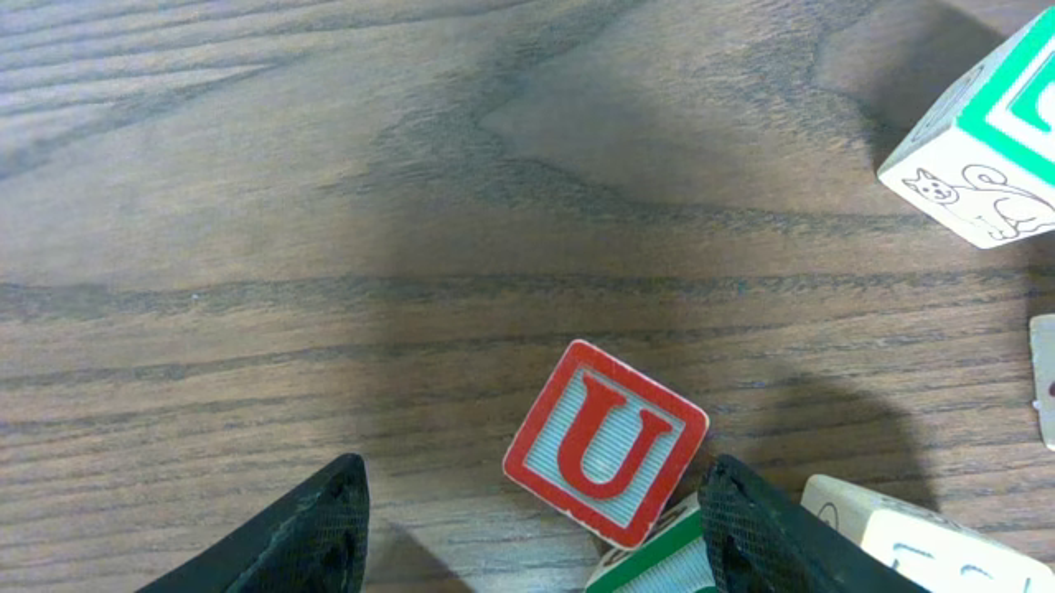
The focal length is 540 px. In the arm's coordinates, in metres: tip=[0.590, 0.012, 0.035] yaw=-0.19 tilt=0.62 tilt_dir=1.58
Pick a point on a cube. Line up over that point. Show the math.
Cube: at (968, 167)
Where the gripper would land: (531, 478)
Offset right in the picture ≈ 0.086 m
Offset up in the picture ≈ 0.061 m
Picture right, in the arm's axes = (cos(yaw), sin(yaw)) = (cos(-0.19), sin(-0.19)) = (0.982, -0.189)
Picture up, in the arm's axes = (-sin(yaw), cos(yaw)) = (0.189, 0.982)
Move = offset right × picture right + offset up × picture up = 0.086 × (0.982, -0.189) + 0.061 × (0.189, 0.982) = (0.096, 0.044) m
New position = tip + move = (0.590, 0.012) + (0.096, 0.044) = (0.686, 0.056) m
Length of the move = √(0.096² + 0.044²) = 0.106 m
Lined up before the move (within 0.02 m)? 0.106 ≥ 0.02, so no
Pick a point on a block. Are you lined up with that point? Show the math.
Block: at (610, 435)
Where the gripper would land: (531, 478)
Offset right in the picture ≈ 0.016 m
Offset up in the picture ≈ 0.008 m
Picture right, in the arm's axes = (cos(yaw), sin(yaw)) = (cos(-0.19), sin(-0.19)) = (0.982, -0.189)
Picture up, in the arm's axes = (-sin(yaw), cos(yaw)) = (0.189, 0.982)
Move = offset right × picture right + offset up × picture up = 0.016 × (0.982, -0.189) + 0.008 × (0.189, 0.982) = (0.017, 0.005) m
New position = tip + move = (0.590, 0.012) + (0.017, 0.005) = (0.607, 0.017) m
Length of the move = √(0.017² + 0.005²) = 0.018 m
Lined up (within 0.02 m)? 0.018 < 0.02, so yes
